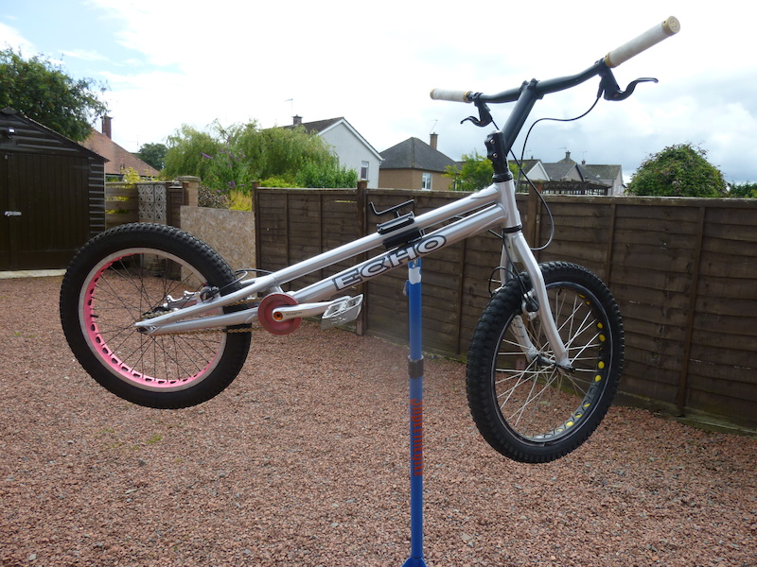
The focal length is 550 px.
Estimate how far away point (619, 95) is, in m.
1.066
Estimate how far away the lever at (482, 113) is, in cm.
148.5
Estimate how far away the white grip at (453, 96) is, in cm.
150.5
